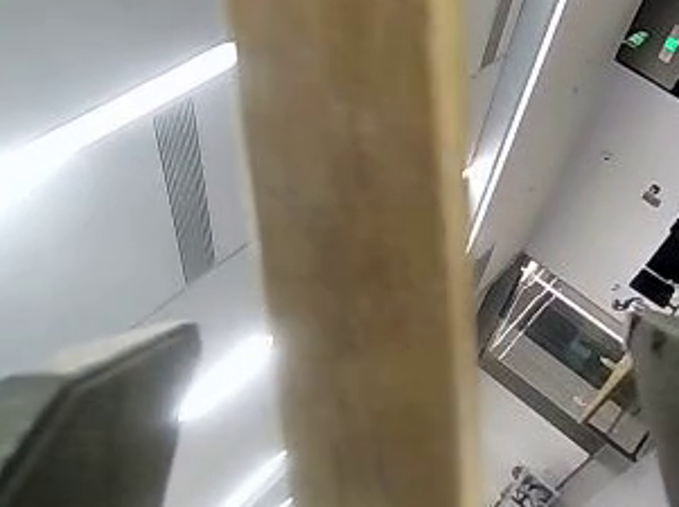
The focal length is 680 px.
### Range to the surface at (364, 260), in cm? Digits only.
9.1

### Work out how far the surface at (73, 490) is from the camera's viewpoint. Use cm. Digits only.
7.5

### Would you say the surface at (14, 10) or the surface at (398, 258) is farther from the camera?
surface at (14, 10)

